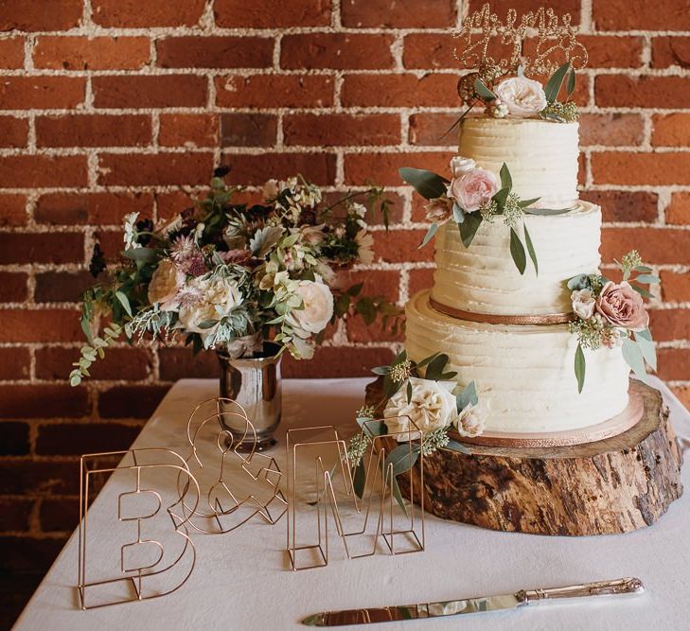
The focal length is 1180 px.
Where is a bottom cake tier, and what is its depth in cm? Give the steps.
Position in the image: (522, 370)
Endpoints: (407, 328), (625, 408)
Size in the image = √((625 - 407)² + (408 - 328)²) = 232 px
Actual size ≈ 29.5 cm
Distance from the camera = focal length × actual size / size in the image = 1180 × 29.5 / 232 = 150.0 cm
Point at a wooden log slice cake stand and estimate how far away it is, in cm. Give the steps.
Position in the image: (559, 479)
Endpoints: (403, 490), (679, 470)
Size in the image = √((679 - 403)² + (490 - 470)²) = 277 px
Actual size ≈ 34.3 cm
Distance from the camera = focal length × actual size / size in the image = 1180 × 34.3 / 277 = 146.1 cm
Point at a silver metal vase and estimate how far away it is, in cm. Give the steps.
Position in the image: (253, 394)
Endpoints: (256, 450), (264, 342)
Size in the image = √((264 - 256)² + (450 - 342)²) = 108 px
Actual size ≈ 15.4 cm
Distance from the camera = focal length × actual size / size in the image = 1180 × 15.4 / 108 = 168.3 cm
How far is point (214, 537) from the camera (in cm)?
145.5
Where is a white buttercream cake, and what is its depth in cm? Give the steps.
Position in the image: (500, 290)
Endpoints: (514, 120), (528, 432)
Size in the image = √((528 - 514)² + (432 - 120)²) = 312 px
Actual size ≈ 39.9 cm
Distance from the camera = focal length × actual size / size in the image = 1180 × 39.9 / 312 = 150.9 cm
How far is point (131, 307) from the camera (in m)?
1.636
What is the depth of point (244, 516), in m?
1.511
